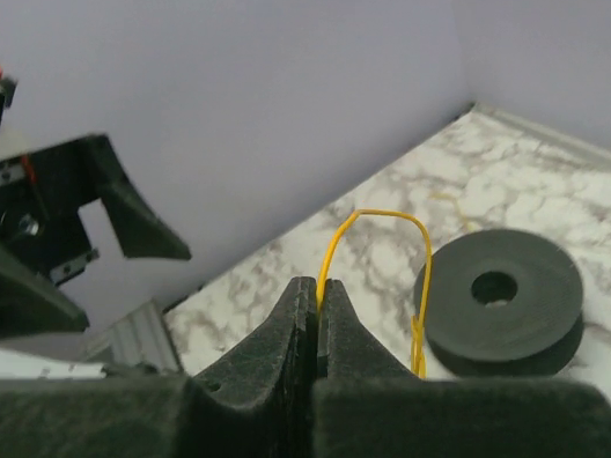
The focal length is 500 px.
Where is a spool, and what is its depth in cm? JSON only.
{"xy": [505, 325], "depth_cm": 56.5}
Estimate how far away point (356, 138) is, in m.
0.955
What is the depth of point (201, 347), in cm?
78.4
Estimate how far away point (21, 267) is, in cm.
29.8
